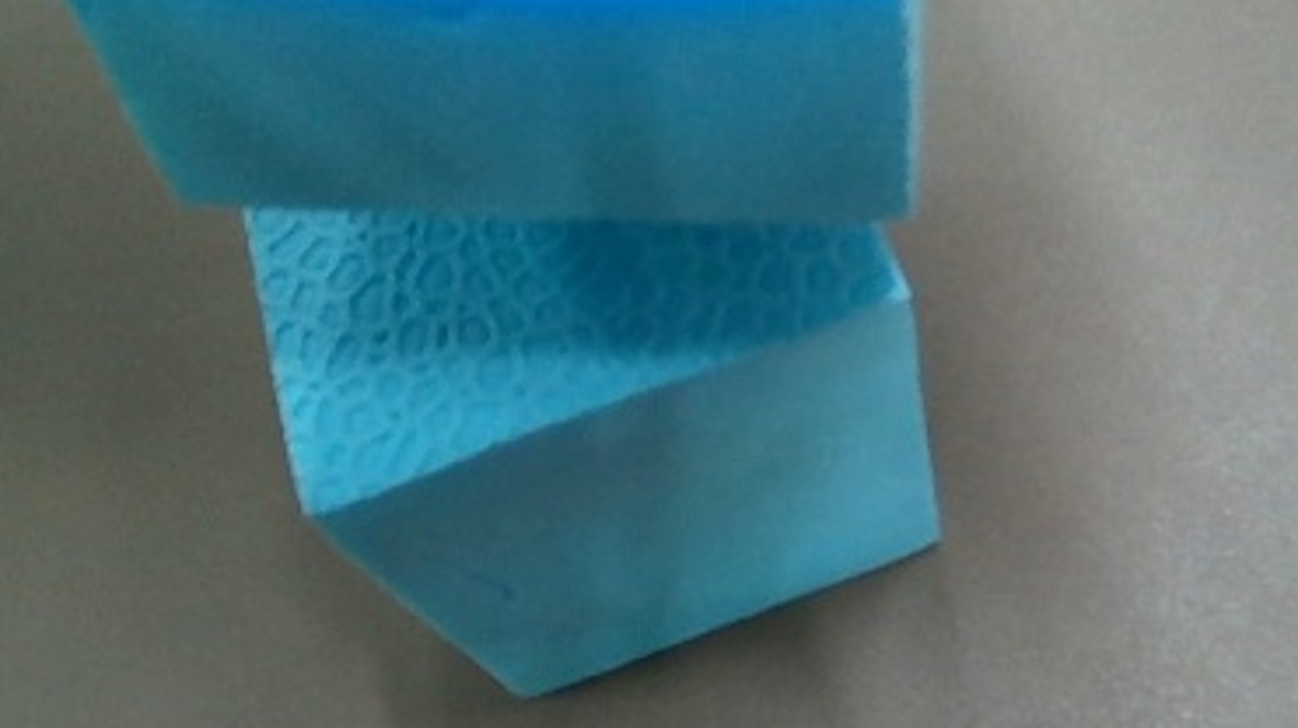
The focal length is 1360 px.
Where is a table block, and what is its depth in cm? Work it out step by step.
Pixel: (624, 453)
Edges: (288, 453), (928, 453)
Size in pixels = 928 - 288 = 640 px
True size ≈ 6.9 cm
Distance = focal length × true size / size in pixels = 1360 × 6.9 / 640 = 14.7 cm
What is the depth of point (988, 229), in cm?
20.3
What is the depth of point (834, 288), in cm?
12.9
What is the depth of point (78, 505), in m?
0.20
